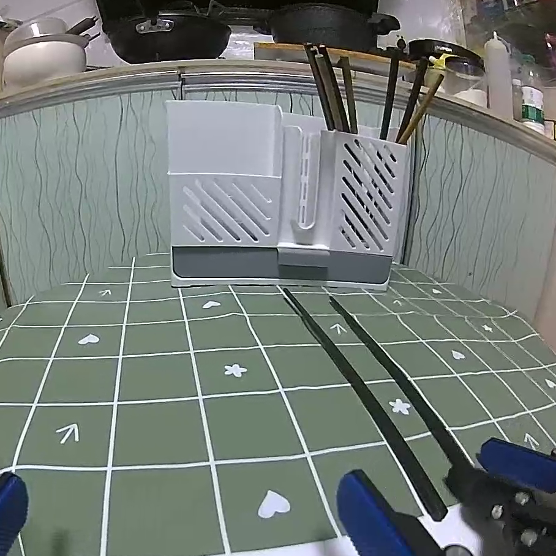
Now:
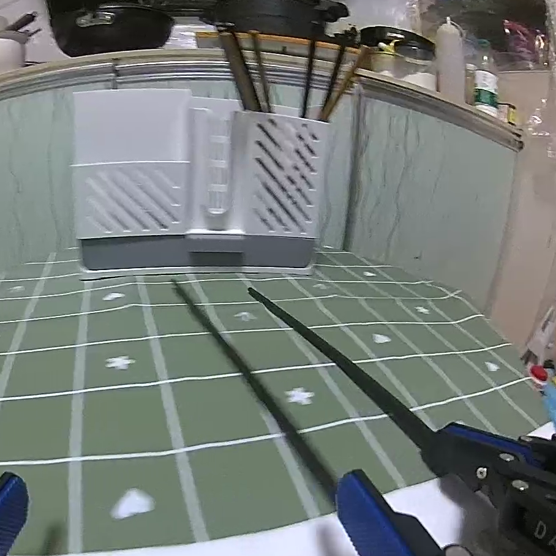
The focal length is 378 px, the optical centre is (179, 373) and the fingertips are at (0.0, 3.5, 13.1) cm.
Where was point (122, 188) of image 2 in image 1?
[217, 199]
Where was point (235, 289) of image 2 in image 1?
[321, 302]
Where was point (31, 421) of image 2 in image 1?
[147, 426]
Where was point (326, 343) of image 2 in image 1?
[388, 359]
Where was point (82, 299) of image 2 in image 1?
[181, 306]
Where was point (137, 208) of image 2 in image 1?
[230, 219]
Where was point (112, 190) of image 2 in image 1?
[207, 200]
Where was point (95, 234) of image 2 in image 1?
[189, 243]
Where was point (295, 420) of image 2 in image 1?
[397, 429]
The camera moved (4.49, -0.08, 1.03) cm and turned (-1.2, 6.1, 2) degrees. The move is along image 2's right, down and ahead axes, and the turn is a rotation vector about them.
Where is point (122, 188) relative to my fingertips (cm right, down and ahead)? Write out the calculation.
Same point in image 1: (217, 199)
Lens distortion: too large to triangulate
Estimated depth ≈ 30.3 cm
Right of the camera ≈ -5.1 cm
Down from the camera ≈ -16.5 cm
Offset = (right, down, depth) - fingertips = (-5.1, -16.5, 30.3) - (0.0, 3.5, 13.1) = (-5.1, -20.0, 17.2) cm
Is that point where the fingertips would close? no
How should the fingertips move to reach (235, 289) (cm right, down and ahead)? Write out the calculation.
Same point in image 1: (321, 302)
Lens distortion: too large to triangulate
Estimated depth ≈ 32.7 cm
Right of the camera ≈ 4.9 cm
Down from the camera ≈ -7.5 cm
Offset = (right, down, depth) - fingertips = (4.9, -7.5, 32.7) - (0.0, 3.5, 13.1) = (4.9, -11.0, 19.6) cm
Is that point where the fingertips would close? no
